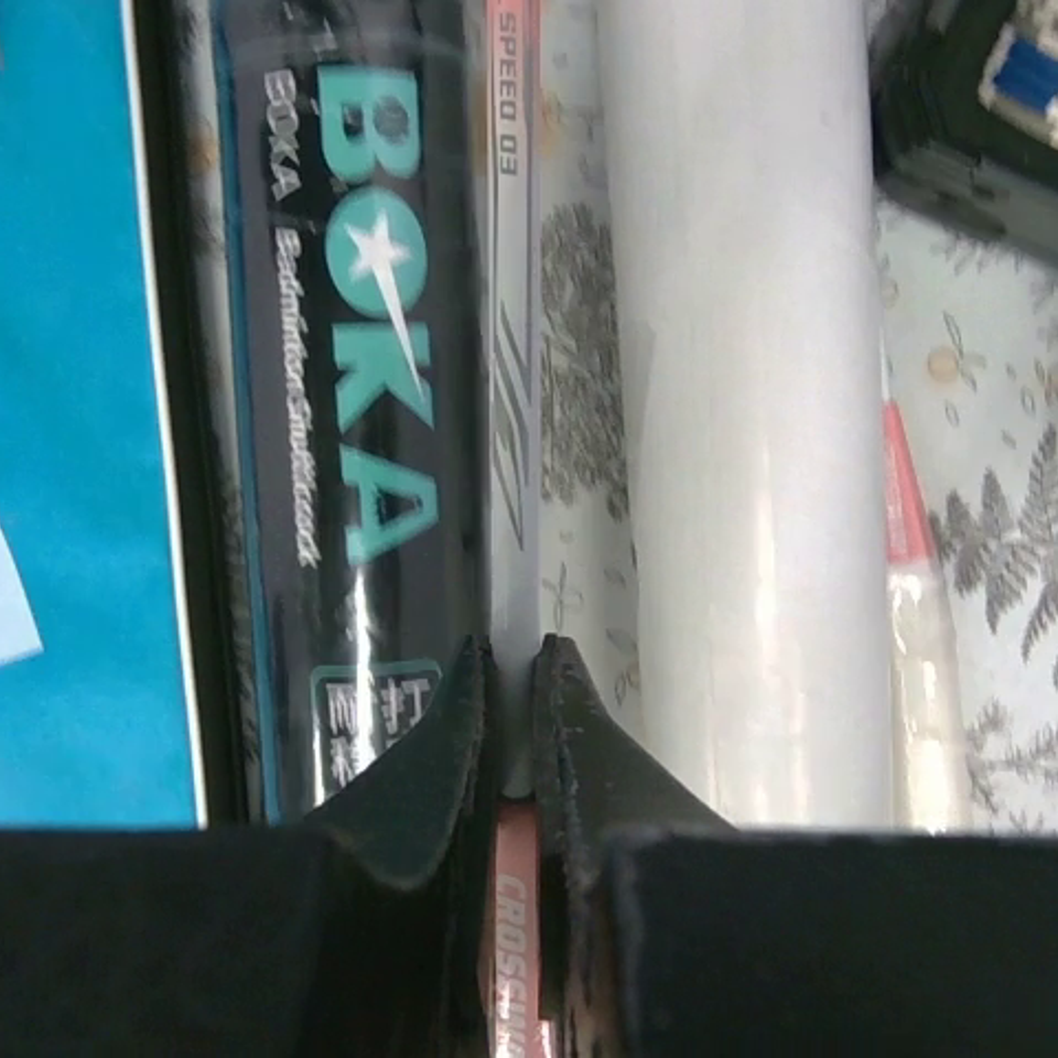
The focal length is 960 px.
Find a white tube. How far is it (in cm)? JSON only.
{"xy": [732, 78], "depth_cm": 21.2}
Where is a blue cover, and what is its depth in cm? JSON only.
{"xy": [25, 710], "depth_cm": 28.2}
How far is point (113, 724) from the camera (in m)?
0.282
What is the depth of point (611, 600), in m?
0.294
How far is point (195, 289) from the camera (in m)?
0.276
